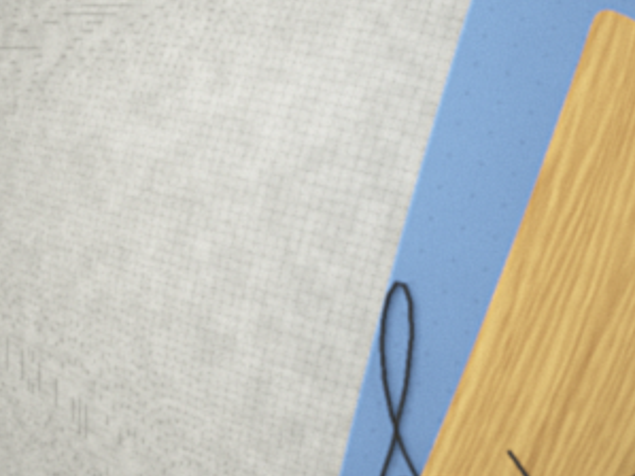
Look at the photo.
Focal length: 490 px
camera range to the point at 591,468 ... 0.25 m.
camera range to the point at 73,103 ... 1.13 m.
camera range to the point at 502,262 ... 0.27 m.
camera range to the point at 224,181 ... 1.02 m.
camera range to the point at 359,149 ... 0.95 m.
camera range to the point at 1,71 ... 1.22 m.
